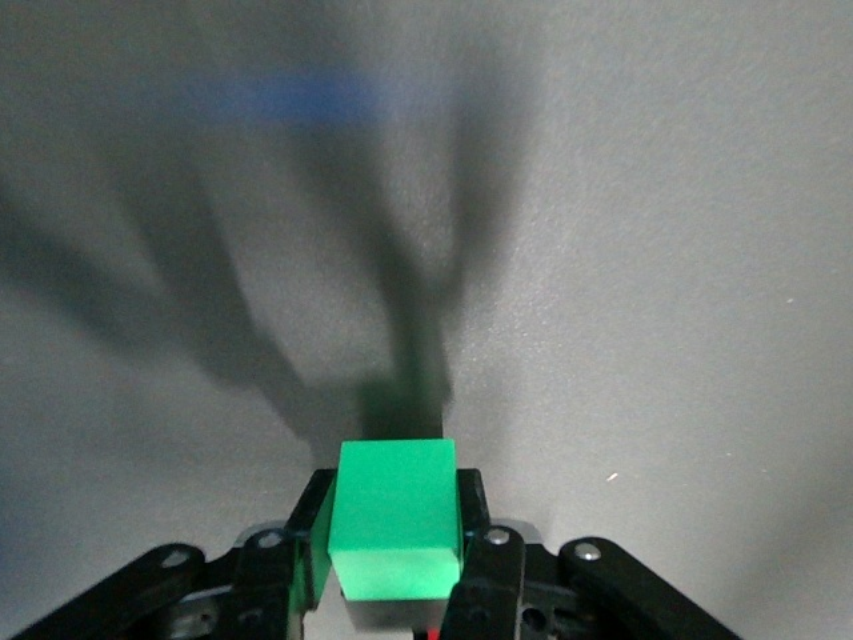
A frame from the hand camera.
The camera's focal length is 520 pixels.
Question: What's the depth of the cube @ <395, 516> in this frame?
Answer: 13.5 centimeters

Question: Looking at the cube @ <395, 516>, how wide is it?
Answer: 3.4 centimeters

